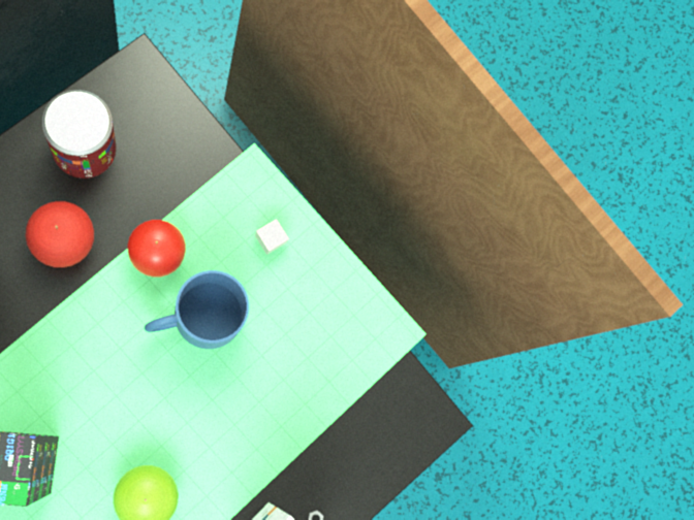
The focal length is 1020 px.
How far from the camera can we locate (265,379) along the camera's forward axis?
3.983 ft

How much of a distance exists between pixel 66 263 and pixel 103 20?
0.375m

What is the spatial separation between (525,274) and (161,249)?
46.0 cm

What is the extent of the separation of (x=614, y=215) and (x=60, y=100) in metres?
1.218

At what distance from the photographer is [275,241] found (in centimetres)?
121.5

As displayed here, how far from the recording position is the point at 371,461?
4.003ft

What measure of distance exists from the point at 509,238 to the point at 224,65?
0.844 meters

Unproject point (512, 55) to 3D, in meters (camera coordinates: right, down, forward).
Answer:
(0.327, -0.404, 2.018)

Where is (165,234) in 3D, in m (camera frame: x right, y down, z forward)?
(-0.205, -0.029, 1.163)

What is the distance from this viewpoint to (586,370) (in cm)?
193.5

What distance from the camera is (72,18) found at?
1.275 m

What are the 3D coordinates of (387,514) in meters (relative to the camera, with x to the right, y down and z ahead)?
(0.073, 0.453, 1.824)

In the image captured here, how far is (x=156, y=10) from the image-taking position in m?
1.905

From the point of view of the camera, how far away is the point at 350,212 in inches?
68.06

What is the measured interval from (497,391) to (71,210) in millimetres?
997

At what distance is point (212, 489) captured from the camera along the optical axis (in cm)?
118.2

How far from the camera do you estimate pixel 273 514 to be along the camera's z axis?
1088 millimetres
